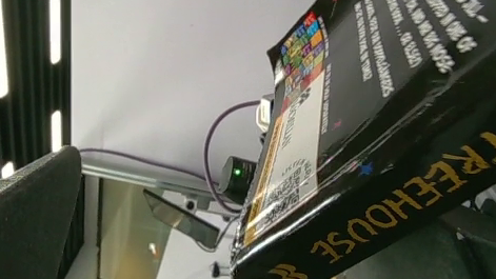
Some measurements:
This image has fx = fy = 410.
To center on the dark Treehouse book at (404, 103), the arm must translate right.
